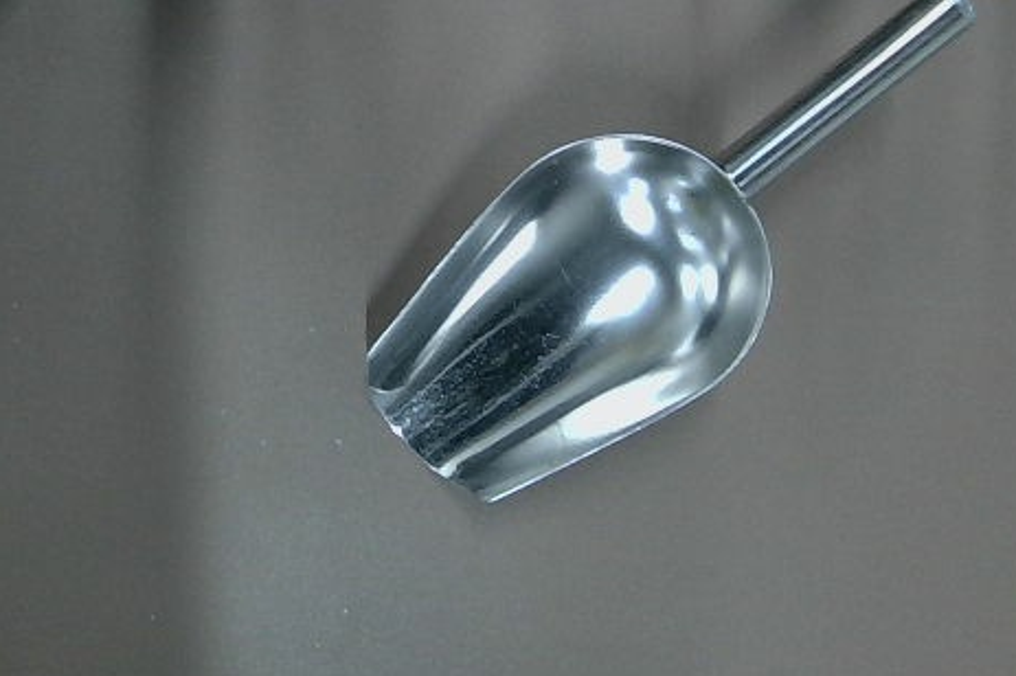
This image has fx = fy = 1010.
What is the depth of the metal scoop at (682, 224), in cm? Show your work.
True span ≈ 8.2 cm
Opposite edges: (634, 135), (750, 349)
Span in pixels = sqrt((750 - 634)^2 + (349 - 135)^2) = 243 px
Distance from the camera = focal length * true span / span in pixels = 1010 * 8.2 / 243 = 34.1 cm
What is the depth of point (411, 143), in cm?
36.5
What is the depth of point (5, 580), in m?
0.365
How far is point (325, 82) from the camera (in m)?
0.362
